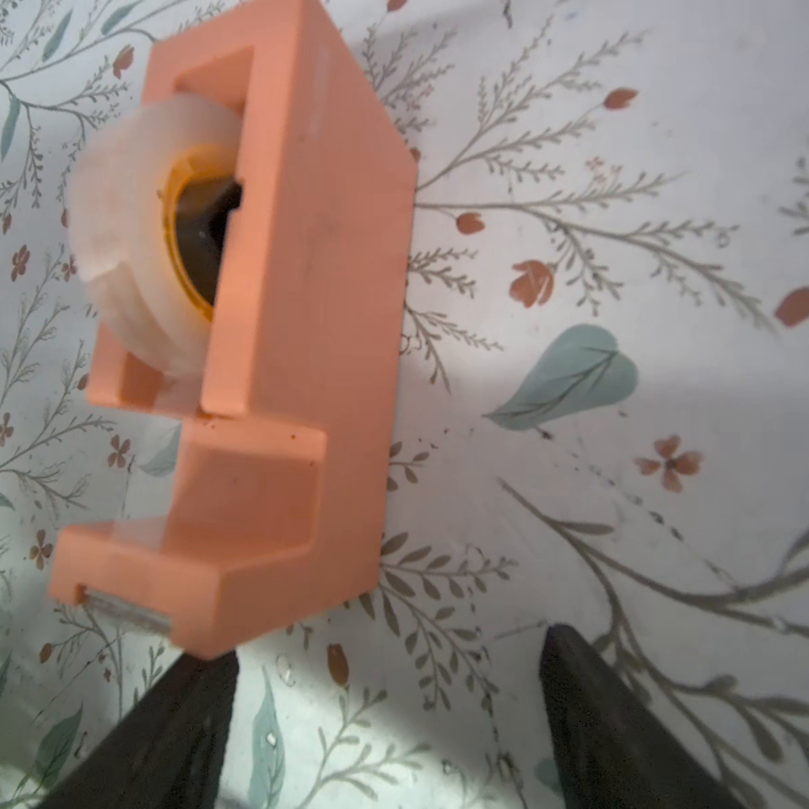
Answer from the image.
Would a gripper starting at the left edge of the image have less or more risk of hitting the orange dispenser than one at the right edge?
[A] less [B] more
[B]
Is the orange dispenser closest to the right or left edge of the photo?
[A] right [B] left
[B]
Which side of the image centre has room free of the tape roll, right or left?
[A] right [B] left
[A]
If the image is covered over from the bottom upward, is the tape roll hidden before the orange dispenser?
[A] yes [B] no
[B]
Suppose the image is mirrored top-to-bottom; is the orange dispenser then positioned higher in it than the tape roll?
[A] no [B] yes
[B]
